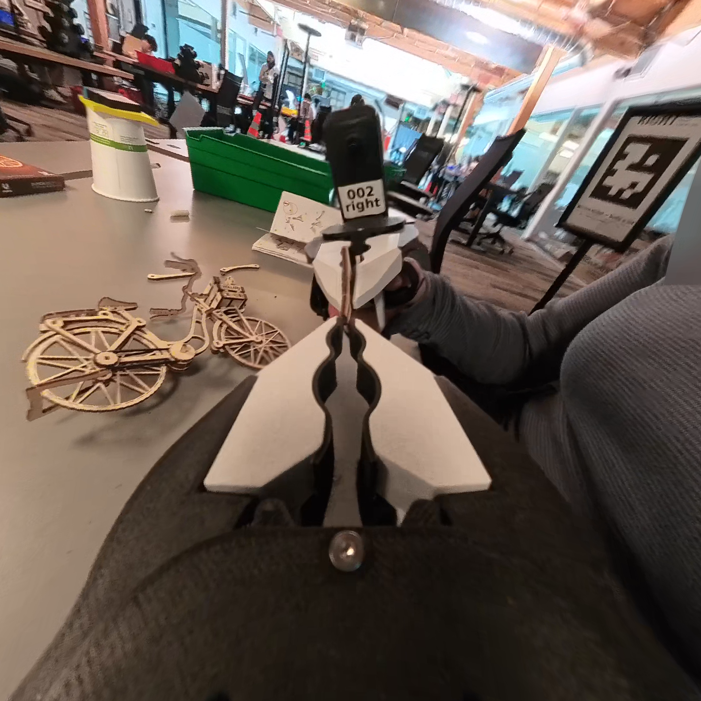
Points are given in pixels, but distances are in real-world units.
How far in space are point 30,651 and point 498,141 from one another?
1.65 m

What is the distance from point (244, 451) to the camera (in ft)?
0.23

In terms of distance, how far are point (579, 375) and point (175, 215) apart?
58.6 cm

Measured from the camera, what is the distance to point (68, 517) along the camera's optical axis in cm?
14.8

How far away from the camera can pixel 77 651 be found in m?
0.04

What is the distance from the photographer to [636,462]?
0.634ft

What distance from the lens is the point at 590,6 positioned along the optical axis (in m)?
3.90

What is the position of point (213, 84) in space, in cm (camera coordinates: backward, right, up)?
(-378.5, -176.9, 342.3)

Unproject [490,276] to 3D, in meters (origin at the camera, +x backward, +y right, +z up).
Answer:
(-3.358, 1.603, 0.840)

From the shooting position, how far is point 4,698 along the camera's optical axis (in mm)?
105

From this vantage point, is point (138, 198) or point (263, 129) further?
point (263, 129)

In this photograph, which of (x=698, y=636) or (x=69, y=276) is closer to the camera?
(x=698, y=636)

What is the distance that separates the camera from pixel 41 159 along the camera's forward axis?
1.670 ft

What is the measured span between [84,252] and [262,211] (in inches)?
14.20

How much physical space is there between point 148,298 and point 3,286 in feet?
0.35

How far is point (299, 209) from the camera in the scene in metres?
0.54

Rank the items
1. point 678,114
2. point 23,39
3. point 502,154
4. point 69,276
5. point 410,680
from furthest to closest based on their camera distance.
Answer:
point 23,39
point 502,154
point 678,114
point 69,276
point 410,680

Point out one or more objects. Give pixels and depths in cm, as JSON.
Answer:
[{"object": "wooden bicycle", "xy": [152, 341], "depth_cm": 21.6}, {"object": "thin wooden strip", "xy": [345, 280], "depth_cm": 16.1}, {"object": "table", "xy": [57, 242], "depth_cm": 32.9}]
